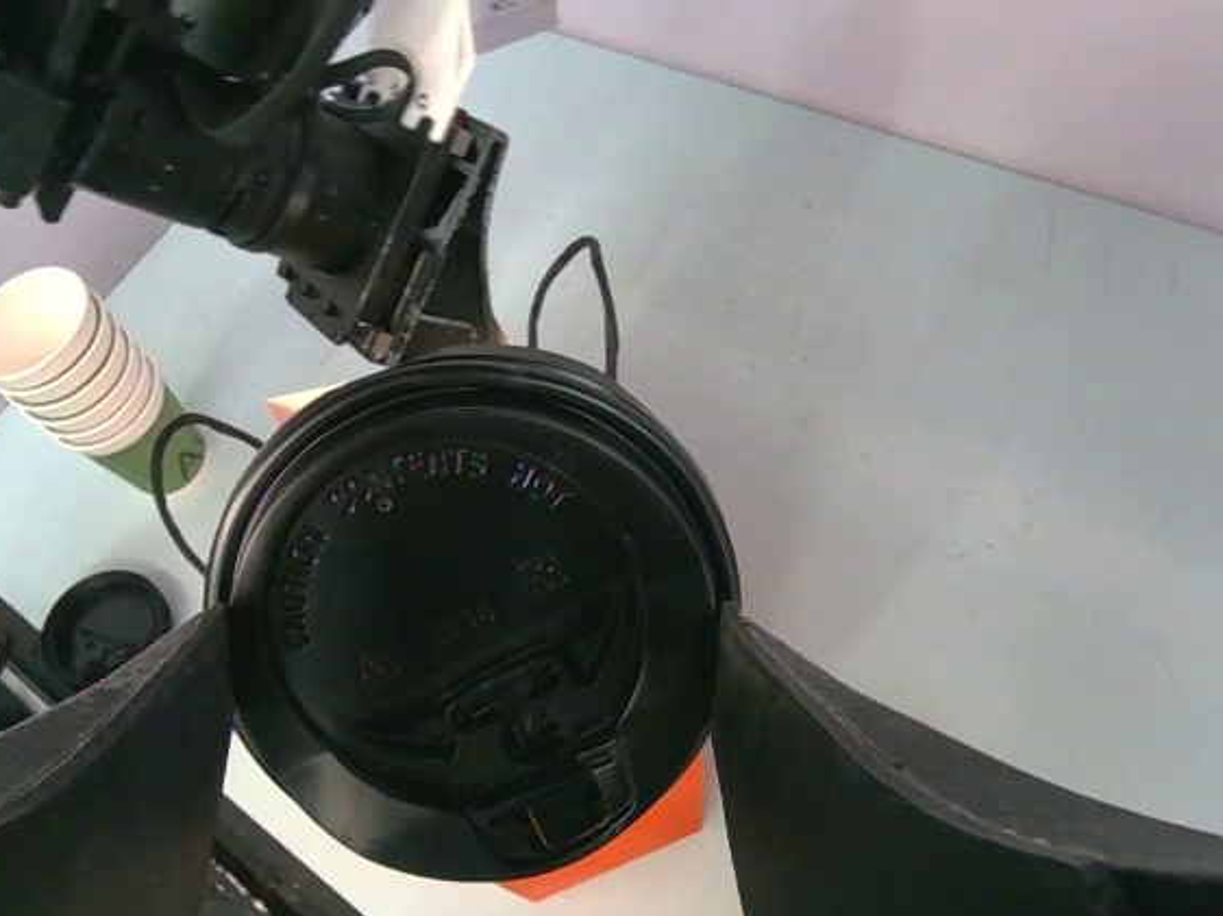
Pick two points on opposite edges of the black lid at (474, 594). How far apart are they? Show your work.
Actual size ≈ 8.5 cm
Edges: (421, 361), (537, 870)
Size in pixels = √((537 − 421)² + (870 − 361)²) = 522 px
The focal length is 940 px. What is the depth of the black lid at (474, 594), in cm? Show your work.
Distance = focal length × actual size ÷ size in pixels = 940 × 8.5 ÷ 522 = 15.3 cm
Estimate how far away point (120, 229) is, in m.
0.92
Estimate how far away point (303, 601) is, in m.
0.15
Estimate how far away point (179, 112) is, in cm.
28.9
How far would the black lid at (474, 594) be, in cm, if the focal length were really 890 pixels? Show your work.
Distance = focal length × actual size ÷ size in pixels = 890 × 8.5 ÷ 522 = 14.5 cm
